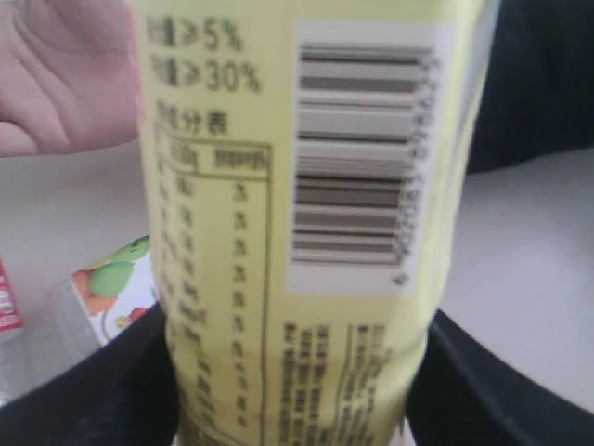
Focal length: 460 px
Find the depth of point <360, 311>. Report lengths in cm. 7.0 cm
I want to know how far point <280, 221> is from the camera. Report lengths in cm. 6.4 cm
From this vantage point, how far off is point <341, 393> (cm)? 7.8 cm
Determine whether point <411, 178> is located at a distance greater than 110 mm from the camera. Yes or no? no
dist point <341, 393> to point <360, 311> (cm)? 1.7 cm
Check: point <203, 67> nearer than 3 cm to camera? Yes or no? no
